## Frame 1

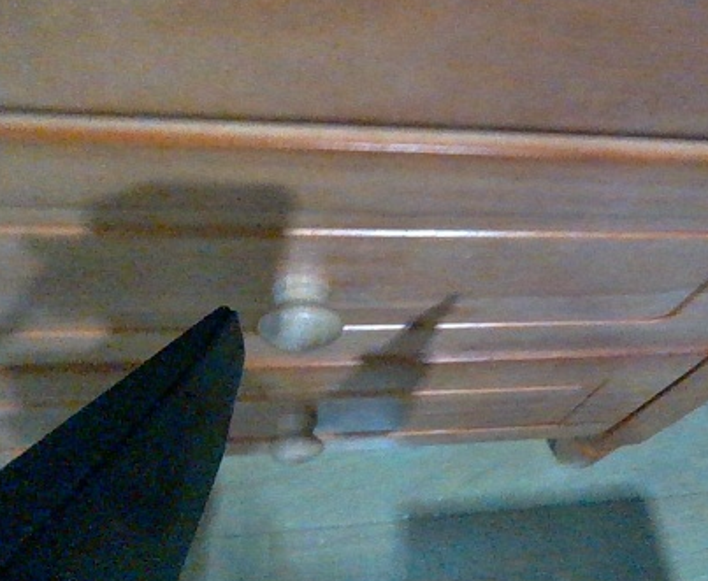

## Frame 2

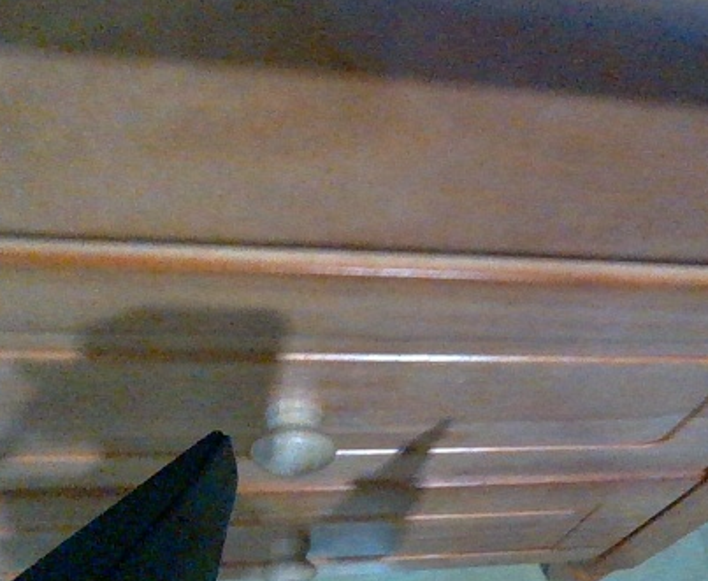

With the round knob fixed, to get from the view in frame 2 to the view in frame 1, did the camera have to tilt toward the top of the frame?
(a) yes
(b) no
(b)
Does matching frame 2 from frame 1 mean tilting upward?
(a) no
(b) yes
(b)
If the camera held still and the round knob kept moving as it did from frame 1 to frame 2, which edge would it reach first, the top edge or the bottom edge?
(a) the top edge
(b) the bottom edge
(b)
